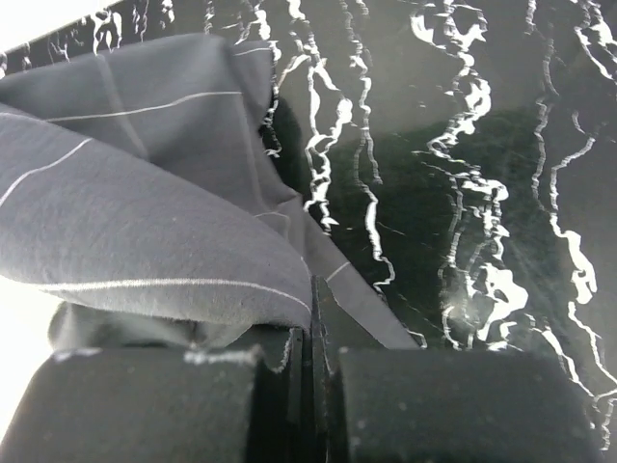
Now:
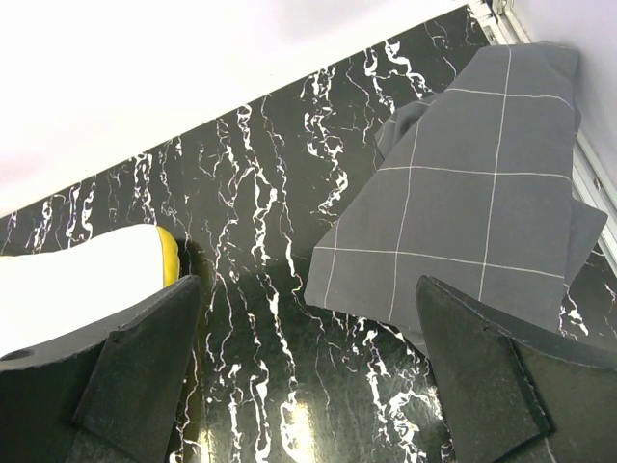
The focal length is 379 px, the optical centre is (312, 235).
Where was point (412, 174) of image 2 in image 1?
out of view
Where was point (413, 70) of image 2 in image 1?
out of view
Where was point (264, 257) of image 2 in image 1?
[327, 221]
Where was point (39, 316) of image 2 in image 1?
out of view
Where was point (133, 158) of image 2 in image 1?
[89, 19]
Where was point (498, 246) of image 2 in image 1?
out of view
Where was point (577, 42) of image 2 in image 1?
out of view
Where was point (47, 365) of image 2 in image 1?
on the gripper
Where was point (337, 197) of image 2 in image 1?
[468, 128]
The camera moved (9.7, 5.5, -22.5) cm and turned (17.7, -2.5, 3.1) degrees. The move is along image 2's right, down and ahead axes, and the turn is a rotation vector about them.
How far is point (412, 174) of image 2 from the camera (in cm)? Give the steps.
Match in image 1: out of view, so can't triangulate
Depth by eye ≈ 41.8 cm
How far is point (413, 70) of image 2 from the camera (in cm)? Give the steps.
Match in image 1: out of view, so can't triangulate
Depth by eye ≈ 54.3 cm
